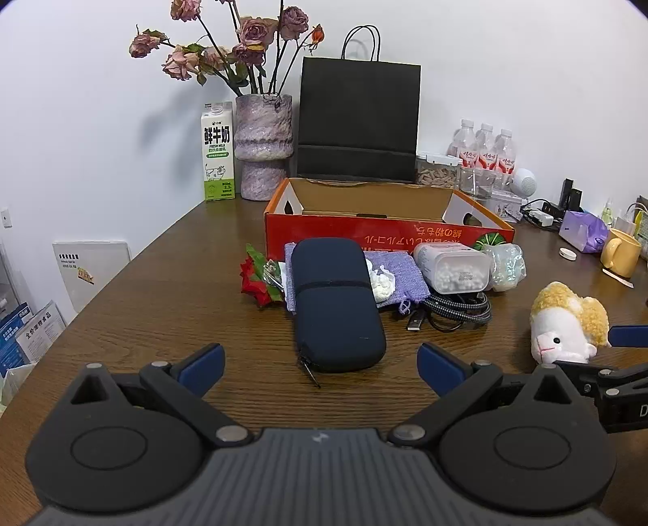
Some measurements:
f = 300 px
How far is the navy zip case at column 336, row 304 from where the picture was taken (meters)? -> It's about 0.254 m away.
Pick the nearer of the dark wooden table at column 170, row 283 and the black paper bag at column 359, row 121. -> The dark wooden table is the nearer one.
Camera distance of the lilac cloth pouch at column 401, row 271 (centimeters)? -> 31.8 cm from the camera.
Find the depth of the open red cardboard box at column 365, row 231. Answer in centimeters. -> It's roughly 35.2 cm from the lens.
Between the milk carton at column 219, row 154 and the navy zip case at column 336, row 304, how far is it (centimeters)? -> About 54.3 cm.
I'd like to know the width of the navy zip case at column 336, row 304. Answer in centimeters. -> roughly 7.0 cm
